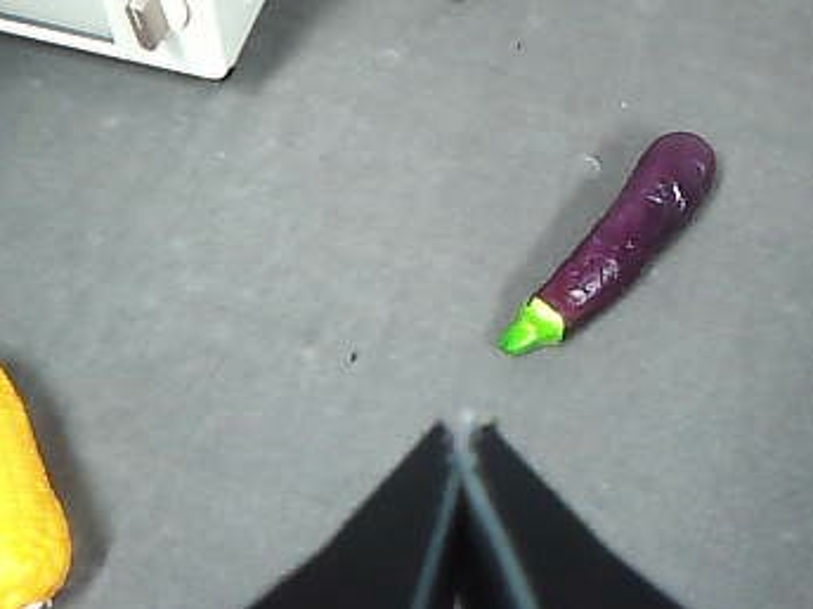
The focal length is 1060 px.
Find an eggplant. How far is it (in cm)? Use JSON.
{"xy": [670, 185], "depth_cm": 56.2}
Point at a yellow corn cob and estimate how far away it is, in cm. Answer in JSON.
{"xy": [8, 527], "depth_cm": 44.0}
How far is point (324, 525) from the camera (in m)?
0.491
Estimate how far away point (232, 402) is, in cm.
52.2
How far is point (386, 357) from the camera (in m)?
0.541
